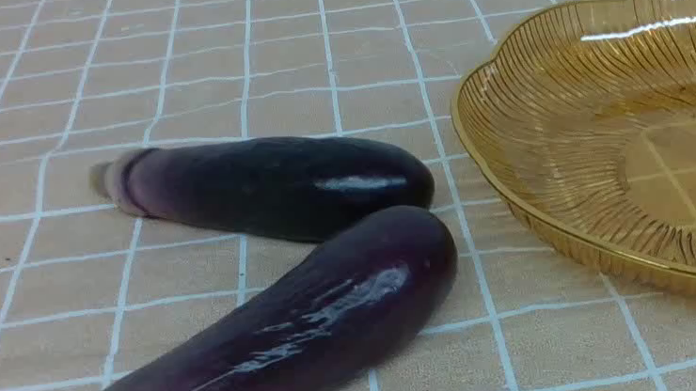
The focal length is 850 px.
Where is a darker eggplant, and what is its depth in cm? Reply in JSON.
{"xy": [275, 187], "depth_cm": 33.7}
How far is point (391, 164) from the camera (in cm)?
33.4
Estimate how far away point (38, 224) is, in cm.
38.0
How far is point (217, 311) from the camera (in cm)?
33.0
